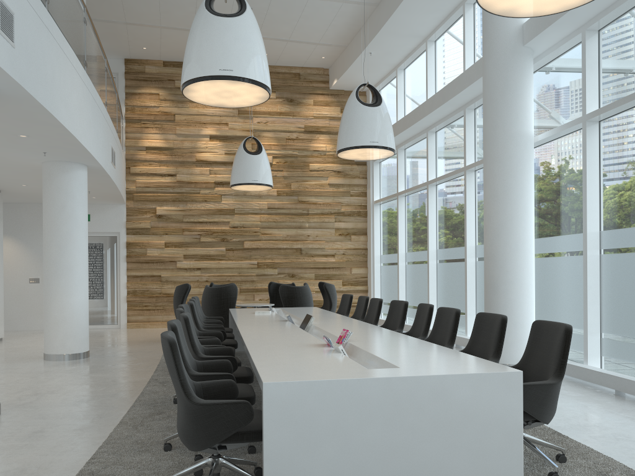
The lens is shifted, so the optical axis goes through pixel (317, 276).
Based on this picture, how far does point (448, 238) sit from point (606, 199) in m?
4.38

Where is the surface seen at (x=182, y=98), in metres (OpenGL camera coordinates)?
(-3.39, 4.46, -13.82)

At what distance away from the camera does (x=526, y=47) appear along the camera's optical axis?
7.25m

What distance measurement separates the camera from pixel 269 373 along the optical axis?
317 centimetres

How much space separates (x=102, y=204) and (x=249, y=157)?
15.9ft

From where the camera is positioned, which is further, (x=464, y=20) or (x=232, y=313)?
(x=464, y=20)

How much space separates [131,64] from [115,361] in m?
8.49

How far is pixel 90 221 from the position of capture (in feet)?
44.4

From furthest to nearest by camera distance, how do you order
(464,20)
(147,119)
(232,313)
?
(147,119)
(464,20)
(232,313)

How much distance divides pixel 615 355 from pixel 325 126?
32.4 feet

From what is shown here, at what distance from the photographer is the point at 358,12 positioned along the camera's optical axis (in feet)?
37.2

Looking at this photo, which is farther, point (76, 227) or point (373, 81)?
point (373, 81)

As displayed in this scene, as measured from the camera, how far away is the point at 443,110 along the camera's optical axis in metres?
10.0

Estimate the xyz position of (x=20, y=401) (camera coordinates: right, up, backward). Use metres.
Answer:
(-3.12, -1.32, -5.78)

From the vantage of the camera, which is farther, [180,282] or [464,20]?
[180,282]

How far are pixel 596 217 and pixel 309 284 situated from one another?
28.0 ft

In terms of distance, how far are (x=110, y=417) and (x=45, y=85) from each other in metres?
3.56

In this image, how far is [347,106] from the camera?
8021 millimetres

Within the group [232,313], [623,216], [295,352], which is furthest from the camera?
[232,313]

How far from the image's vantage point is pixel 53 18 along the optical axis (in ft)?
20.7

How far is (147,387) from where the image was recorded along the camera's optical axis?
6.40 m

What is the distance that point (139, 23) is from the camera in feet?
38.5

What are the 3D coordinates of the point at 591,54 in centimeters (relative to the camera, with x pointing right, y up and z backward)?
(329, 265, -659)
